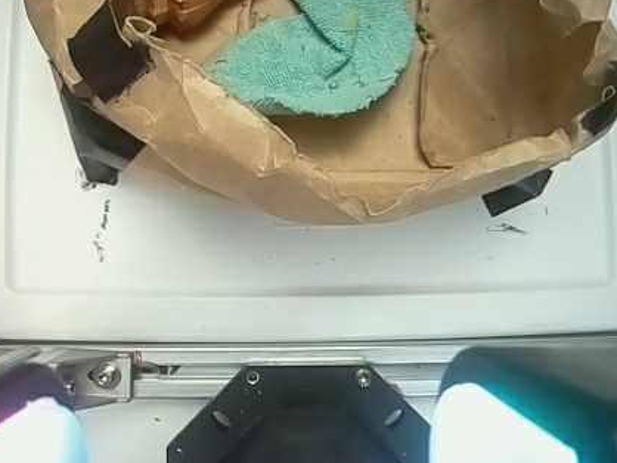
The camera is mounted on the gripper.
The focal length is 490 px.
**Question:** Tell me how far it is between the point @ (309, 276) and the point at (316, 257). Round it.
**Answer:** 0.01 meters

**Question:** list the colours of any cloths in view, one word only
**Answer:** teal

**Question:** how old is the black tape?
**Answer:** can't tell from the photo

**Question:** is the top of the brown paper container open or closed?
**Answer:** It's open, you can see inside it.

